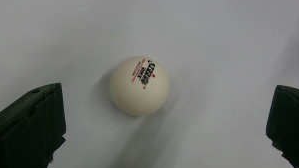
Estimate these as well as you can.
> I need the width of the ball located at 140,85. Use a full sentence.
The ball located at 140,85 is approximately 3.8 centimeters in width.
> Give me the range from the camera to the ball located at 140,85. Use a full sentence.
The distance from the camera to the ball located at 140,85 comes out to 12.8 centimeters.
